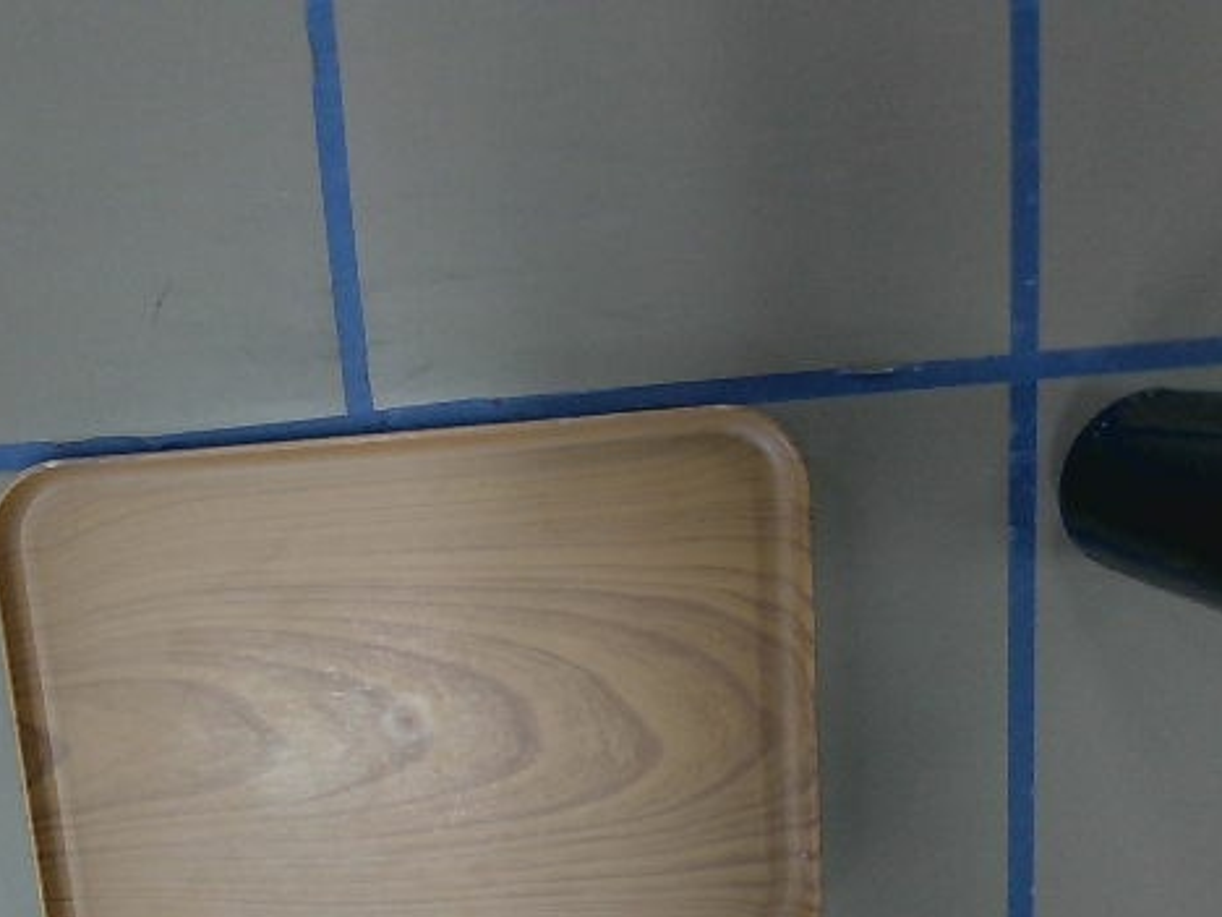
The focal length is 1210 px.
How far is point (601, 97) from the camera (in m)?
0.426
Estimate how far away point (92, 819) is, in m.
0.487
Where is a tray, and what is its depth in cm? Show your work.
Pixel: (419, 711)
Edges: (21, 746), (812, 685)
Size in pixels = sqrt((812 - 21)**2 + (746 - 685)**2) = 793 px
Actual size ~ 30.9 cm
Distance = focal length * actual size / size in pixels = 1210 * 30.9 / 793 = 47.1 cm
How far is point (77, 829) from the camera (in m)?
0.488
